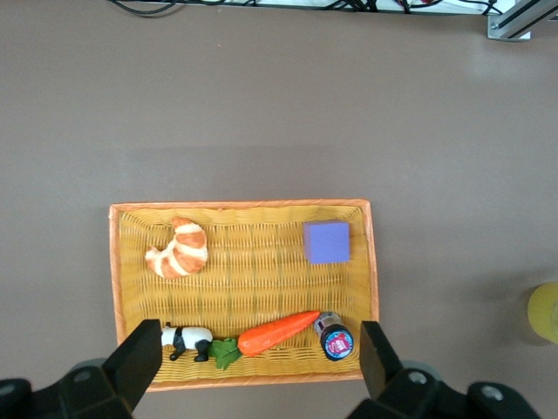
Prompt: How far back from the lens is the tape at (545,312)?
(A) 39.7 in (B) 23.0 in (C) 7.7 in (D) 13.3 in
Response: (B)

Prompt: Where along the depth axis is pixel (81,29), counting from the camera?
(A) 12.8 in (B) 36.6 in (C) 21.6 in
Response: (C)

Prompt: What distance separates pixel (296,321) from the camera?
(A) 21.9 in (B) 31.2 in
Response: (A)

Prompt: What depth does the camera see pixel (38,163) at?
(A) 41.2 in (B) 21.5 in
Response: (B)

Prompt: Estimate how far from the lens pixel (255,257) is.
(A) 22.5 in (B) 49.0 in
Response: (A)

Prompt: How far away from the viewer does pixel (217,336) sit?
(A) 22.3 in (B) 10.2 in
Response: (A)

